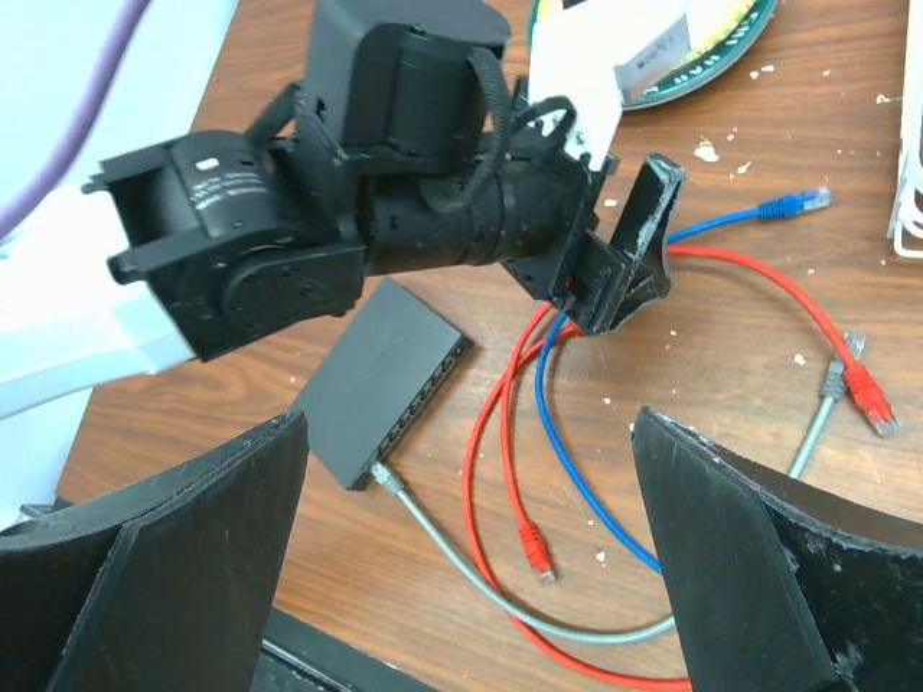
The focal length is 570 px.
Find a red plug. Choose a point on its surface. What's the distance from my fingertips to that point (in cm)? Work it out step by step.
Where the fingertips would meet: at (467, 423), depth ≈ 14.9 cm
Red plug: at (867, 392), depth ≈ 33.2 cm
Ahead = object depth − fingertip depth = 33.2 − 14.9 = 18.3 cm
Right of the fingertips ≈ 23.5 cm
Down from the fingertips ≈ 0.5 cm
Distance = √(ahead² + right² + down²) = √(18.3² + 23.5² + 0.5²) = 29.8 cm
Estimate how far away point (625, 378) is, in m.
0.41
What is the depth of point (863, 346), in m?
0.35
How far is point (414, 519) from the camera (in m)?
0.46
